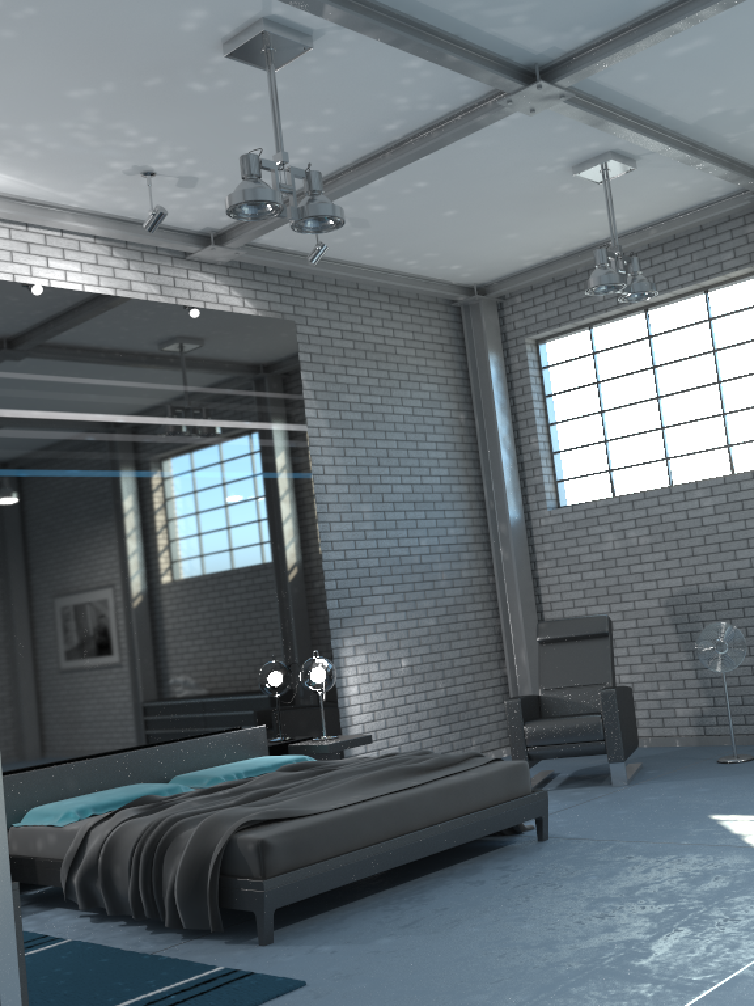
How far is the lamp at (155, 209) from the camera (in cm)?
682.9
